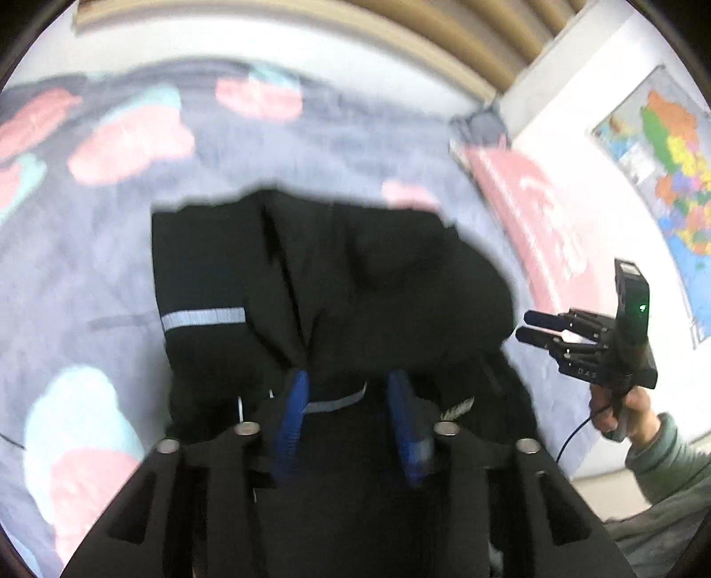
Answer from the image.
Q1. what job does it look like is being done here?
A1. it looks like a dark piece of clothing is being folded or spread out on a bed.

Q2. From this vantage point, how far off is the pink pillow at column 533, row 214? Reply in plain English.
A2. The camera is 63.1 cm from the pink pillow at column 533, row 214.

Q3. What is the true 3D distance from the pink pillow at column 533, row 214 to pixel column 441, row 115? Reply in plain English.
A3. Estimated: 48.8 cm.

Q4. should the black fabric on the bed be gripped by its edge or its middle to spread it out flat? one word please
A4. edge

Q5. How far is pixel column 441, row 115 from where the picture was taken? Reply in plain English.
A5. It's 78.6 cm away.

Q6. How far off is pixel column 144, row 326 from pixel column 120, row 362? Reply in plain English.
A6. Roughly 4.3 cm in a straight line.

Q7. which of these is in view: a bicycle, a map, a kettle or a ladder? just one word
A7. map

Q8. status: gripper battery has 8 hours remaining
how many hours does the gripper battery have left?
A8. the gripper battery has 8 hours left.

